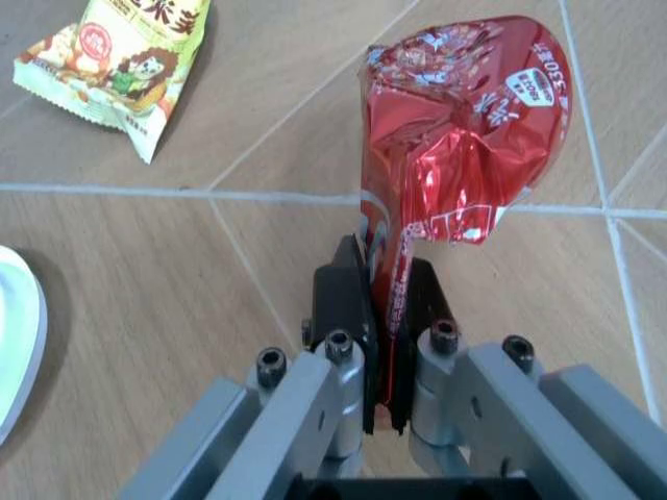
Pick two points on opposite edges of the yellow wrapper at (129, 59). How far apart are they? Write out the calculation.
Physical size ≈ 8.5 cm
Edge pixels: (62, 30), (184, 84)
Apparent size = √((184 - 62)² + (84 - 30)²) = 133 px
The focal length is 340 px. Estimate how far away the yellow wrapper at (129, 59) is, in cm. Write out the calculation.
Depth = focal length · physical size / apparent size = 340 · 8.5 / 133 = 21.7 cm
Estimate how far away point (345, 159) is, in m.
0.187
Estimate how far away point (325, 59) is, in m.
0.212
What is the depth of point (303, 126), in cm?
19.7
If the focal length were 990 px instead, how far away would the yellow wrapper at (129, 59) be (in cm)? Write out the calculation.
Depth = focal length · physical size / apparent size = 990 · 8.5 / 133 = 63.3 cm
